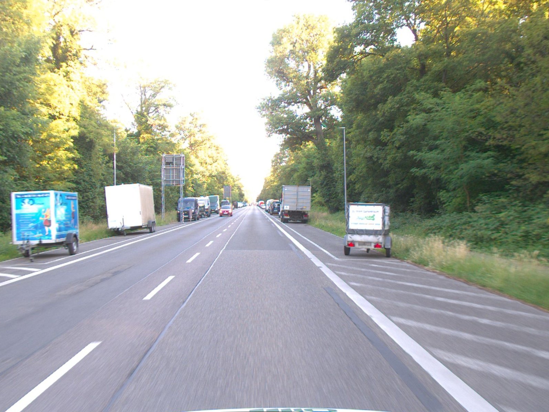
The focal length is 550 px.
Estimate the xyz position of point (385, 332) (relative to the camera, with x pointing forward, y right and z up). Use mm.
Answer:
(6911, 1371, -1501)

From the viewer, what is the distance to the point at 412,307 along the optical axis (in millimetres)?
8660

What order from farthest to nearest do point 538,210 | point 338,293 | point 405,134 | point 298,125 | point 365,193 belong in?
1. point 298,125
2. point 365,193
3. point 405,134
4. point 538,210
5. point 338,293

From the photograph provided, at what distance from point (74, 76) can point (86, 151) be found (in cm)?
555

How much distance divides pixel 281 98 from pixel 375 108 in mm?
34418

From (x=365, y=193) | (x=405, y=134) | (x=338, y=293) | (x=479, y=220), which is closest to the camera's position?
(x=338, y=293)

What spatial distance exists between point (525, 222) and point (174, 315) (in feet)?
53.0

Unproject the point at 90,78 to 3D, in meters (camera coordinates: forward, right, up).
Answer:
(44.15, -14.75, 9.78)

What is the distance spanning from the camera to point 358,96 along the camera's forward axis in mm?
35529

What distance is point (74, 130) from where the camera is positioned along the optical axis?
40.2 m

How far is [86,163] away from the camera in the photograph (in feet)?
143

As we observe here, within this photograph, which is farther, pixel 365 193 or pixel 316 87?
pixel 316 87

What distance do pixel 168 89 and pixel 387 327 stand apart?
249 feet

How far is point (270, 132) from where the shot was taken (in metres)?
69.0

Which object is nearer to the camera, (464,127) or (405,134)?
(464,127)

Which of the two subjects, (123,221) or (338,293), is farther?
(123,221)

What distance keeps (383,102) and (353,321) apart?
32.6m

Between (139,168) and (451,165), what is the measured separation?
3702 centimetres

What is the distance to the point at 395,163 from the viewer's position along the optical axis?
113 ft

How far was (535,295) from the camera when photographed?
9559mm

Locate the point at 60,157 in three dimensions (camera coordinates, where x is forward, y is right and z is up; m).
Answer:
(37.55, -14.64, 3.19)

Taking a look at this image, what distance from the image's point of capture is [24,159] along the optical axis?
1206 inches

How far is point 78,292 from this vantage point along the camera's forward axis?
10331 mm
